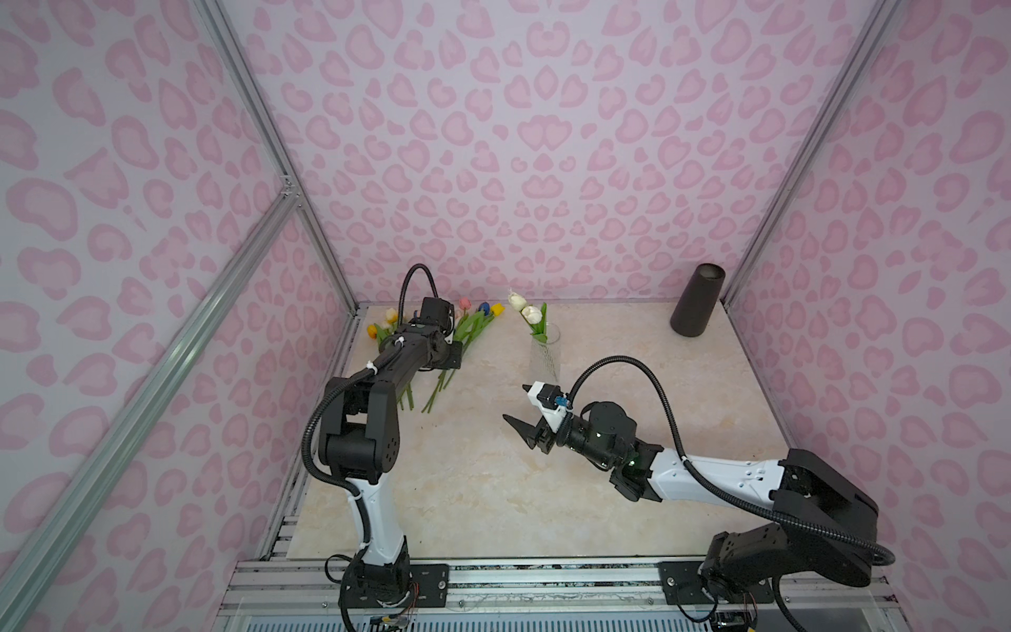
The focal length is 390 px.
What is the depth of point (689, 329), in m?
1.144
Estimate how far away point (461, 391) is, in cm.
102.9
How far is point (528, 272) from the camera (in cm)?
117.5
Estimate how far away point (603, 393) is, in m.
1.025
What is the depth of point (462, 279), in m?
1.197
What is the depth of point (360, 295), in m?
1.242
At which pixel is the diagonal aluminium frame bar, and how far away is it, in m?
(235, 266), 0.746 m
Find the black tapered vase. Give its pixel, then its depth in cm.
(695, 306), 107.9 cm
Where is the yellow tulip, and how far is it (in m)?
(495, 311), 1.177 m
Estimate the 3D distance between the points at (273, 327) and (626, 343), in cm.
90.3
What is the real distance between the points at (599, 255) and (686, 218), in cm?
24.6
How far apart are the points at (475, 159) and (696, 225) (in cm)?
61.2
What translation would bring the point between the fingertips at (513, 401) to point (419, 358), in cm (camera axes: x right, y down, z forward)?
-16.2, -8.3, -5.9
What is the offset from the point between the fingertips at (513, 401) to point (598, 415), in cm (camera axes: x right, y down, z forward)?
13.4, -0.1, -14.2
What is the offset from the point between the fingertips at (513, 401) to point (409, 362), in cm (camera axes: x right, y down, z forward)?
-16.8, -8.0, -9.7
